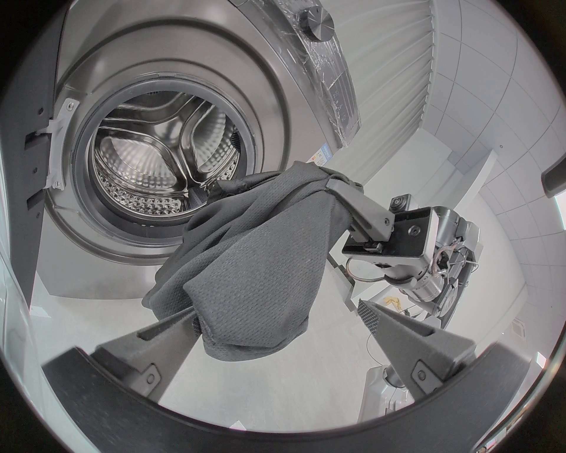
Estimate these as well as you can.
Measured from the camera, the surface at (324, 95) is 21cm away.
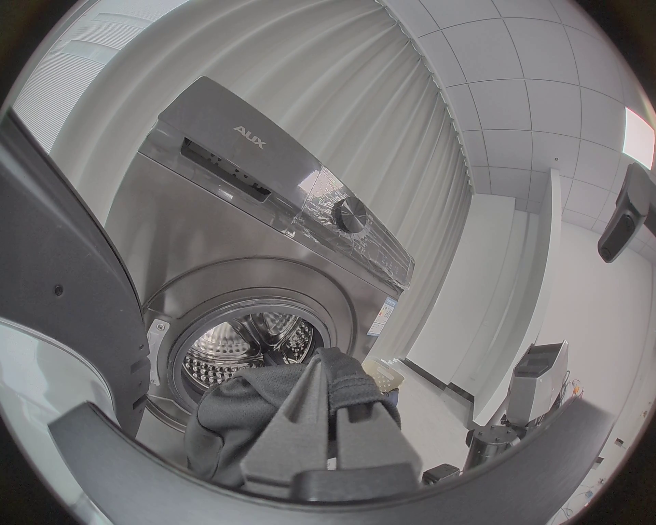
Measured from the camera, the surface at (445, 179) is 152cm away.
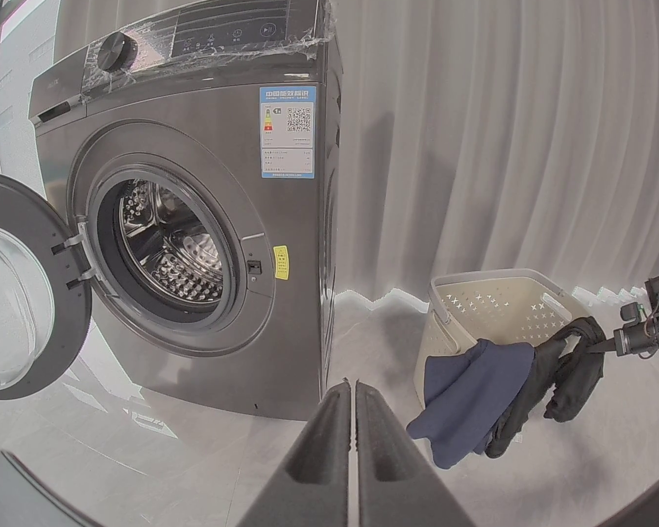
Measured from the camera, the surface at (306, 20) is 20cm away.
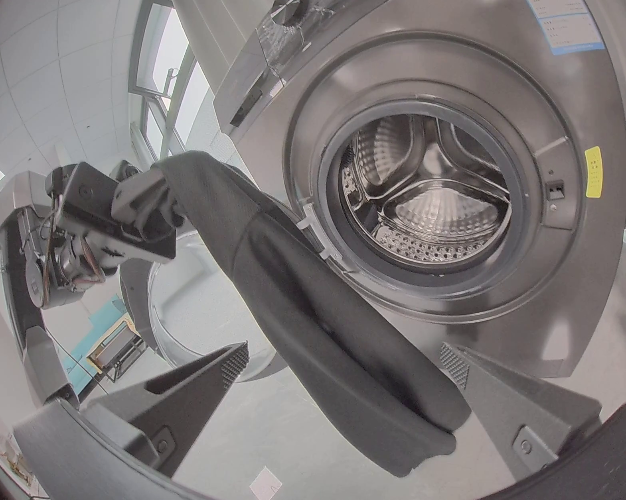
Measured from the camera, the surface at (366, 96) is 21cm away.
